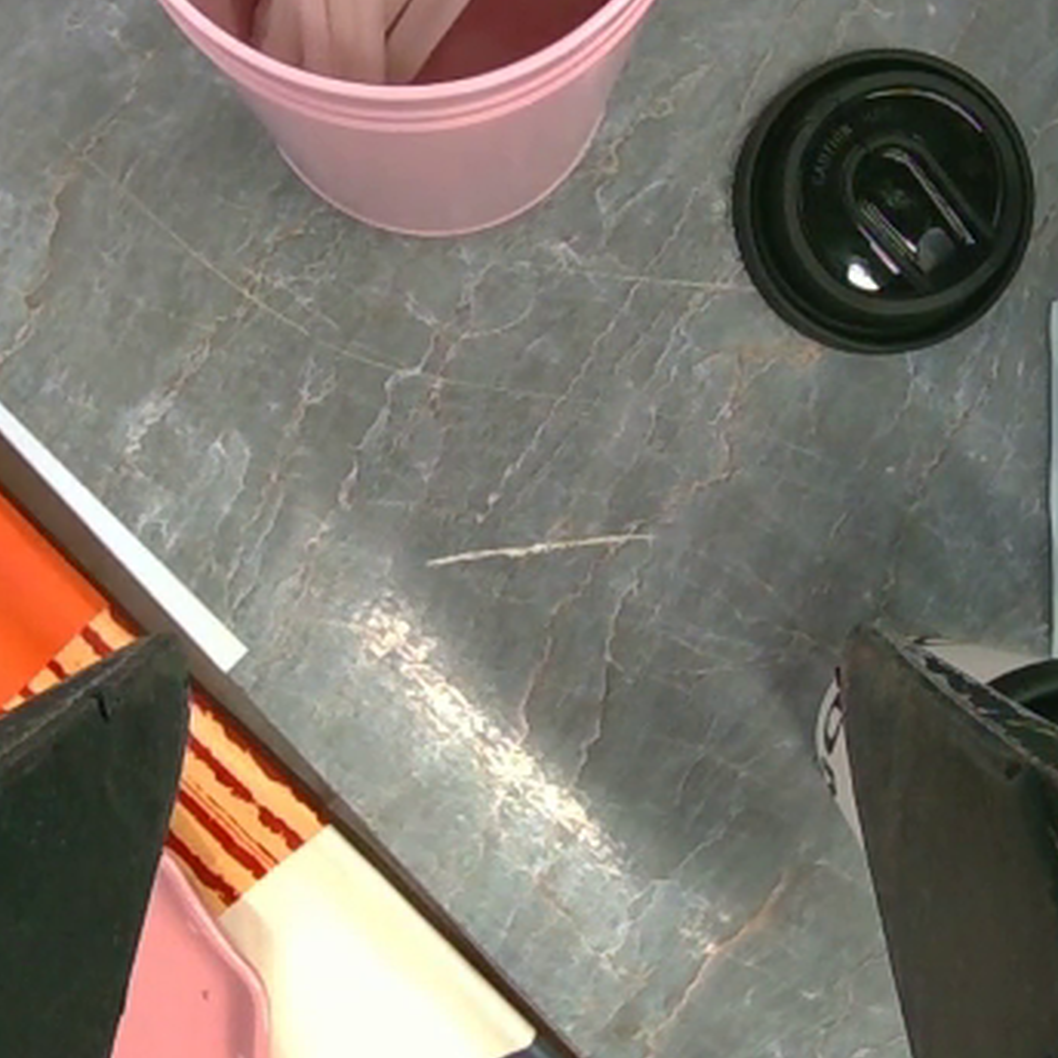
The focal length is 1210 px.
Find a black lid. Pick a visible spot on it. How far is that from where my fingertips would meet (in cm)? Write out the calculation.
Where the fingertips would meet: pixel (511, 653), depth ≈ 14.9 cm
Black lid: pixel (887, 182), depth ≈ 34.6 cm
Ahead = object depth − fingertip depth = 34.6 − 14.9 = 19.7 cm
Right of the fingertips ≈ 10.6 cm
Down from the fingertips ≈ -11.0 cm
Total distance = √(ahead² + right² + down²) = √(19.7² + 10.6² + (-11.0)²) = 24.9 cm
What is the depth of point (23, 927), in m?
0.100
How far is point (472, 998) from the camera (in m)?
0.372
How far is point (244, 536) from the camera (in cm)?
36.5
